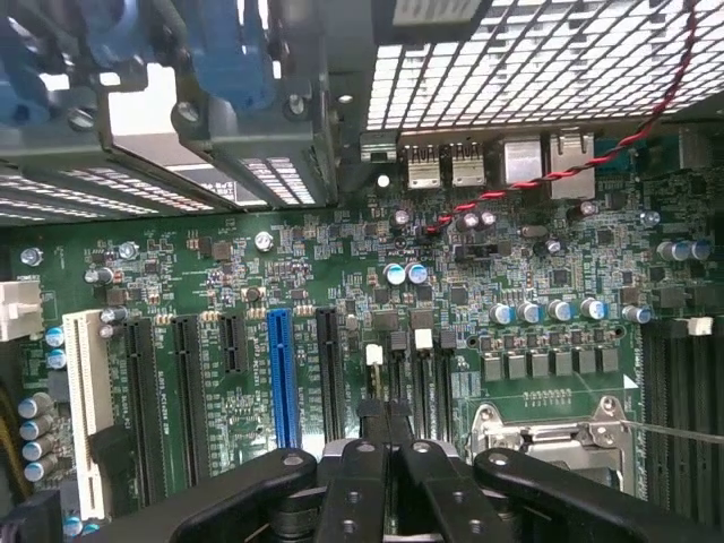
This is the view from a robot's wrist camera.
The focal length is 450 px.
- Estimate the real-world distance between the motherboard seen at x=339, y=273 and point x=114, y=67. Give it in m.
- About 0.125m apart.
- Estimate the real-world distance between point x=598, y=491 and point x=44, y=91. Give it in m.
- About 0.130m apart.
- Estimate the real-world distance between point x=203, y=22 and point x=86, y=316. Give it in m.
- About 0.150m apart.
